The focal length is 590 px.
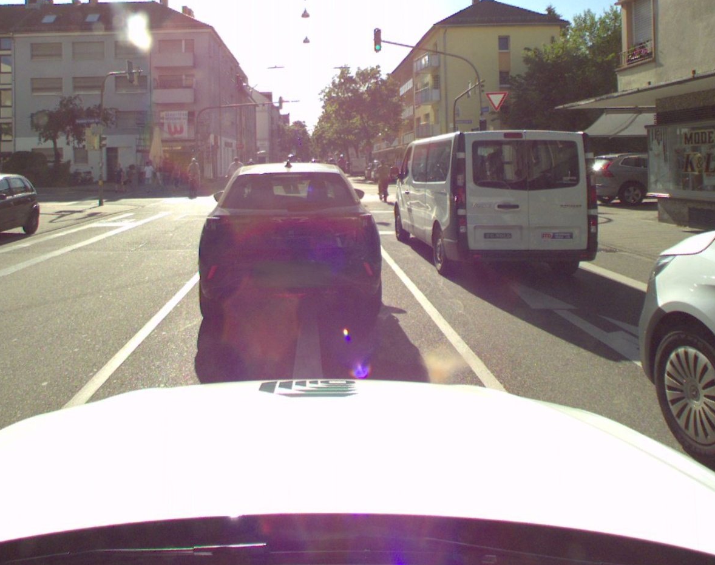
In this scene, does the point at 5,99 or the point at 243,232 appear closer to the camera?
the point at 243,232

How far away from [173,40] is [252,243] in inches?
1740

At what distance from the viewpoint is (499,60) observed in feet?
149

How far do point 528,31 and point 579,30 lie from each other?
477cm

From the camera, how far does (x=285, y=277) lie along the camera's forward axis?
5.24 m

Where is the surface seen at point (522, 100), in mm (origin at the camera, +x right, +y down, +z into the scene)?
(11581, -12727, 41274)

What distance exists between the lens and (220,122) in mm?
49243

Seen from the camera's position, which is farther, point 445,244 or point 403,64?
point 403,64

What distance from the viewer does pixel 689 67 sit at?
1274 cm

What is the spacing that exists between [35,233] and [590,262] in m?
12.0

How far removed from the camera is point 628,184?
19083 millimetres

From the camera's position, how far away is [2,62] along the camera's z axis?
44.8 metres

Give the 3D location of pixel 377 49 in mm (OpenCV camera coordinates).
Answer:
(756, -8563, 21017)

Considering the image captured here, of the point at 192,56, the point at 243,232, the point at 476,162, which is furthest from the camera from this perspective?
the point at 192,56

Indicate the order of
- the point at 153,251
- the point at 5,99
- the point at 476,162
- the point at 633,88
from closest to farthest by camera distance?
the point at 476,162 < the point at 153,251 < the point at 633,88 < the point at 5,99

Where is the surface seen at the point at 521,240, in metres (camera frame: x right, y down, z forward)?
(2.00, -0.55, 7.60)

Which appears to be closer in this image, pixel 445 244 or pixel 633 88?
pixel 445 244

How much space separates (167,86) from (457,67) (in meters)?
23.3

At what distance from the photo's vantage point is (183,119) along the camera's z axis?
42.0m

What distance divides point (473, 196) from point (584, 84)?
35.3 metres

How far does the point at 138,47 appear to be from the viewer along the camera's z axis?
43053mm

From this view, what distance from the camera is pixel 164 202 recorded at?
77.7 ft

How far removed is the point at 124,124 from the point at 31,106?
757 cm
